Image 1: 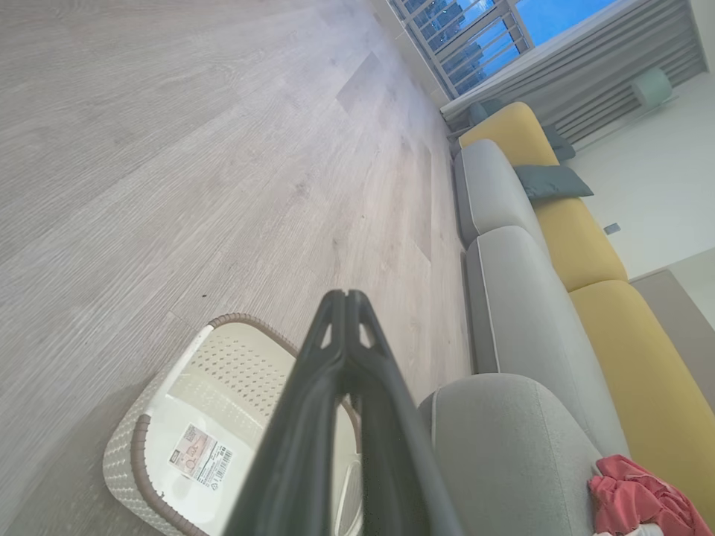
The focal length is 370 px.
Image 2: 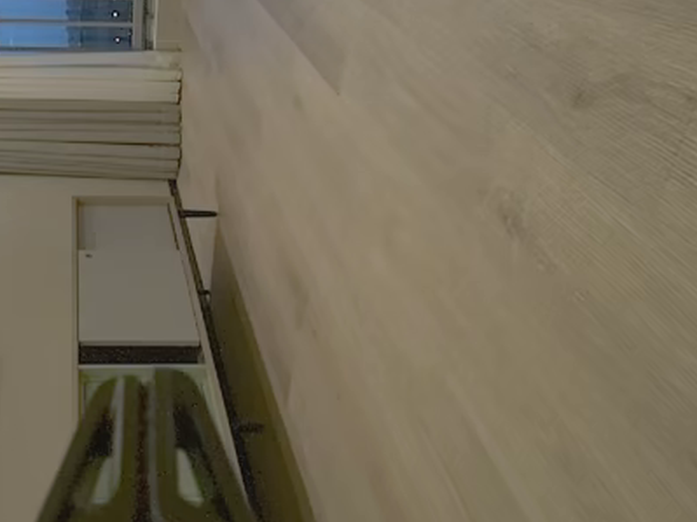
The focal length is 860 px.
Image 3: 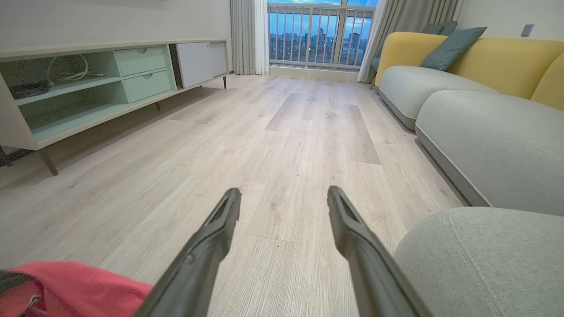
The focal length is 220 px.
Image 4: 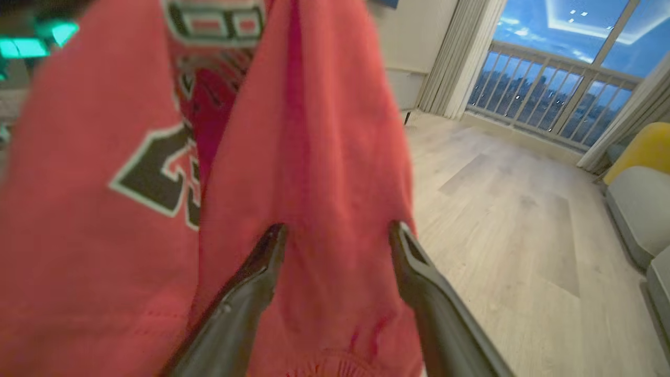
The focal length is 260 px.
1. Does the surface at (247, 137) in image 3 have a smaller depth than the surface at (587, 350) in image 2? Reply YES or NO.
NO
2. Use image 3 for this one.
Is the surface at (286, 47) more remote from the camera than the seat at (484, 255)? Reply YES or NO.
YES
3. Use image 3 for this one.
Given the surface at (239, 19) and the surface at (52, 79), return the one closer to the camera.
surface at (52, 79)
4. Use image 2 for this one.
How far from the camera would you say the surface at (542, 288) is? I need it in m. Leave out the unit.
1.03
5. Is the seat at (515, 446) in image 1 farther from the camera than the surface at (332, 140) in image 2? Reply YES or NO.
NO
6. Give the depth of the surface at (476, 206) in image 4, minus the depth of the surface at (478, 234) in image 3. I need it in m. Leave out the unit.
1.18
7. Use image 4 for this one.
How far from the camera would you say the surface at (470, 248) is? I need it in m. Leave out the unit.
1.14
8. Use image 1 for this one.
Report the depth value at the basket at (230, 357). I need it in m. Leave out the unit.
0.52
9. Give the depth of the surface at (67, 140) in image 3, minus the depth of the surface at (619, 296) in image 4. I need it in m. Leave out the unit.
0.26
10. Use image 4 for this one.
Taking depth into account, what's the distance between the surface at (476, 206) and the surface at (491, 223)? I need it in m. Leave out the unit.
0.15
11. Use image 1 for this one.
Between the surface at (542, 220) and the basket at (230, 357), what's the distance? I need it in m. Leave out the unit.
2.69
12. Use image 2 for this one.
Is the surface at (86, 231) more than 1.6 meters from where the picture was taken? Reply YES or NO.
YES
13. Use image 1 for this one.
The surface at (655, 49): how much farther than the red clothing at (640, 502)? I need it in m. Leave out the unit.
2.59
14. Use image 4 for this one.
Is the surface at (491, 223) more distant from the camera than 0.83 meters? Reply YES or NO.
YES
